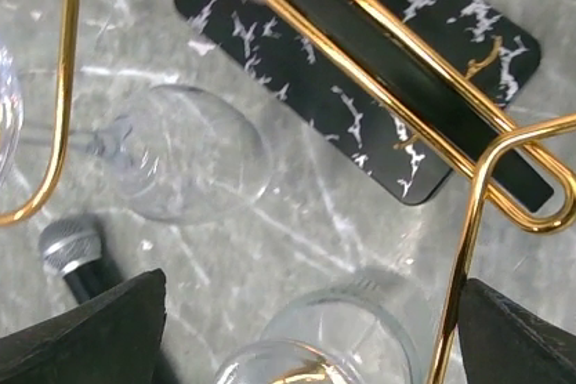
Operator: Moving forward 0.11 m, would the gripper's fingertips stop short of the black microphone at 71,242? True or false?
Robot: true
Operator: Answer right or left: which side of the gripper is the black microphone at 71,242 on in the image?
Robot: left
